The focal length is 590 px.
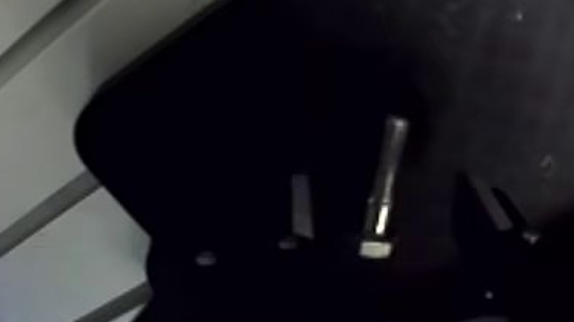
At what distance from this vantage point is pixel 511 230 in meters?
0.140

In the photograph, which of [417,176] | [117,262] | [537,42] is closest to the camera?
[537,42]

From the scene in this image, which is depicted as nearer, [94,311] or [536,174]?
[536,174]

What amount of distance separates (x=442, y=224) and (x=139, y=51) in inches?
4.69

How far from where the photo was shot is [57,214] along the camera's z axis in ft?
0.691

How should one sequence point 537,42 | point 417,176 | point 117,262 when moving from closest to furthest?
point 537,42 → point 417,176 → point 117,262

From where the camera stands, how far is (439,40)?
174mm

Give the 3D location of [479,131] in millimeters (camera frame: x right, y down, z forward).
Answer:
(64, -9, 189)

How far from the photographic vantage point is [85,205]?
0.206m

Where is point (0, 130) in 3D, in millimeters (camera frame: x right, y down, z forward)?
(-101, -10, 191)

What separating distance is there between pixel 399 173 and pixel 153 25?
0.305ft

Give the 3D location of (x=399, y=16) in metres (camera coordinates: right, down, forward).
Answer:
(0.034, -0.043, 0.171)

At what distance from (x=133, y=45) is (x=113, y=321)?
0.395 feet

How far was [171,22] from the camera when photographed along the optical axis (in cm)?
17.5

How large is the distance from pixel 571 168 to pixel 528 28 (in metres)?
0.057

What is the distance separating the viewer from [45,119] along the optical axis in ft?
0.620

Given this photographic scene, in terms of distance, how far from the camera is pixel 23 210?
20.6 centimetres

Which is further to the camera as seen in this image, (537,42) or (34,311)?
(34,311)

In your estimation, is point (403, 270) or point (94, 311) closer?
point (403, 270)

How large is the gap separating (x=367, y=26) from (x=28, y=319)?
18.5 centimetres

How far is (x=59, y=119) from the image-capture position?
189 mm

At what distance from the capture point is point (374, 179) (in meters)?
0.191

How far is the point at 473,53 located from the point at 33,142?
0.150 m
